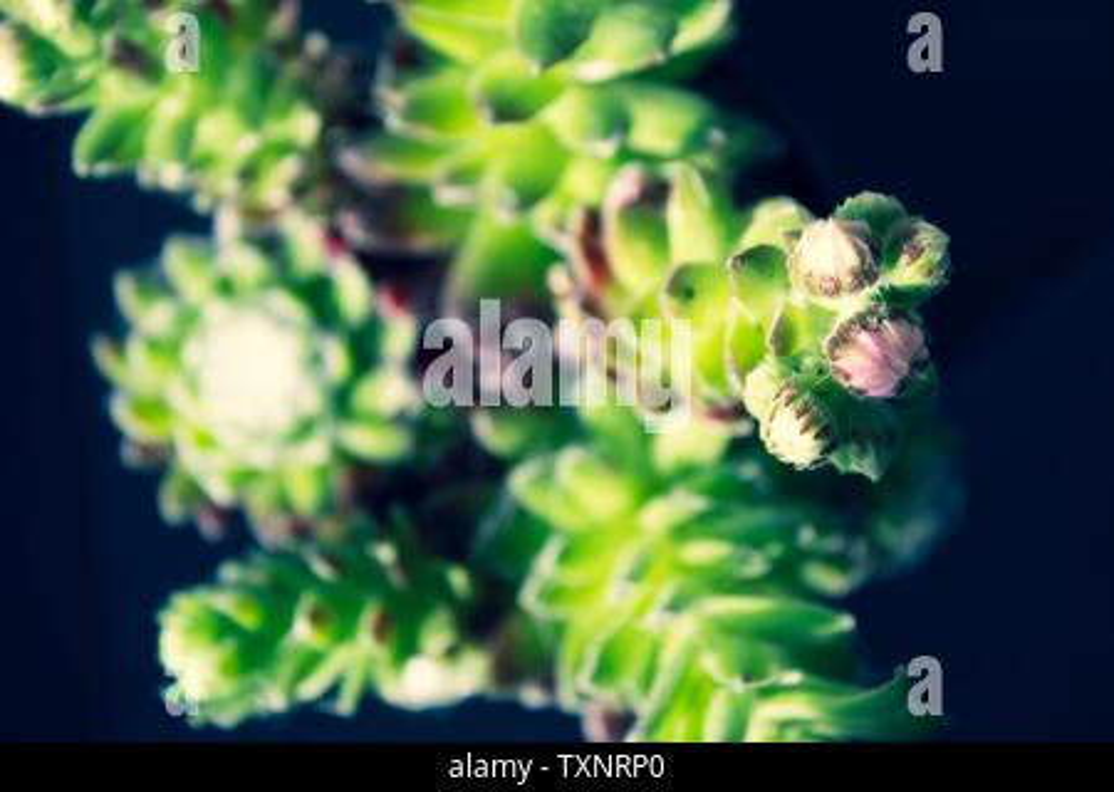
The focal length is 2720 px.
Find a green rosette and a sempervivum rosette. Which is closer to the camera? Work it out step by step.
Green rosette: at (701, 590), depth ~ 25.4 cm
Sempervivum rosette: at (763, 310), depth ~ 21.7 cm
Comparison: 21.7 < 25.4
Answer: sempervivum rosette
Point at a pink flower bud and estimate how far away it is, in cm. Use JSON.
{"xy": [877, 352], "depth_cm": 20.3}
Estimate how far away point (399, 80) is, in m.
0.262
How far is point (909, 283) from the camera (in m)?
0.205
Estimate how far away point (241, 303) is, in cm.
27.7
